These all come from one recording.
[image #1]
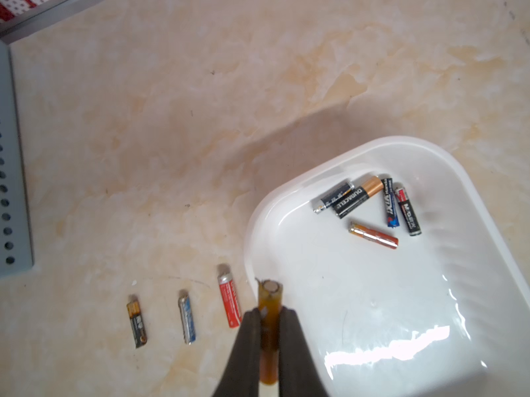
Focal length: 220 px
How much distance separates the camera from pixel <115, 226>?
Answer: ~9.9 inches
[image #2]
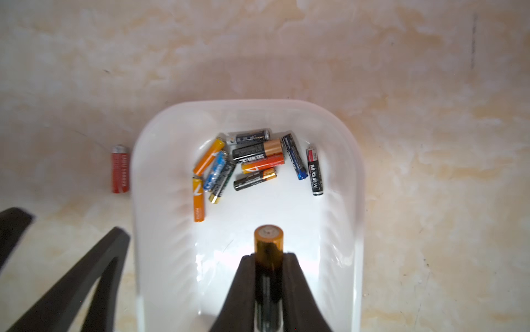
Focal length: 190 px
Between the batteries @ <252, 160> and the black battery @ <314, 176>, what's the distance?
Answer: ~2.5 inches
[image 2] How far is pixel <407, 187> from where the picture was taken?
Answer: ~7.0 inches
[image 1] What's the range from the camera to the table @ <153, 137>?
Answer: ~9.9 inches
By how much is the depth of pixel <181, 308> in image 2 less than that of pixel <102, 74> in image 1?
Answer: 2.4 inches
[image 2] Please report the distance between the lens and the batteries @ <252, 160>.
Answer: ~7.3 inches
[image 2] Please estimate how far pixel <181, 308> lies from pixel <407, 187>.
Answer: ~10.3 inches
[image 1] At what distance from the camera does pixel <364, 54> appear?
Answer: ~8.8 inches
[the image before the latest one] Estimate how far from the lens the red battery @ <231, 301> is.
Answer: ~8.6 inches
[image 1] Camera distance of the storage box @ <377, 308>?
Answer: ~8.2 inches
